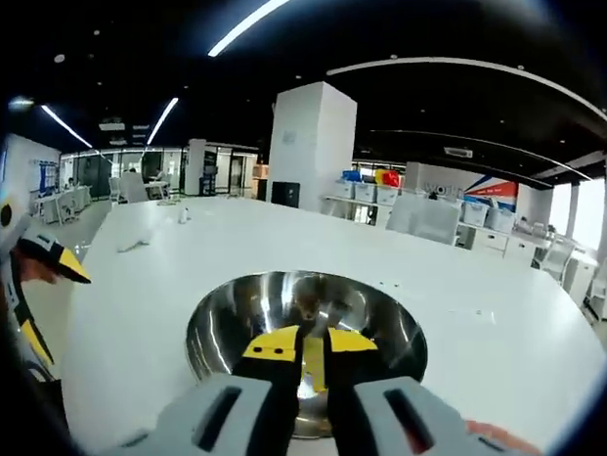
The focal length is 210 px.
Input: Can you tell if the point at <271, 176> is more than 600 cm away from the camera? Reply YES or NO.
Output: NO
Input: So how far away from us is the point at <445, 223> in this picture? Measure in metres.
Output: 0.996 m
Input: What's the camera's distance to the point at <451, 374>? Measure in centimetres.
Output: 16.0 cm
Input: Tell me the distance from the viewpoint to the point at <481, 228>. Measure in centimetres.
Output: 149.5 cm
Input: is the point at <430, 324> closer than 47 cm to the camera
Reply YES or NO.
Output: YES
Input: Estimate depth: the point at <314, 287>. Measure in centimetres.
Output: 22.1 cm
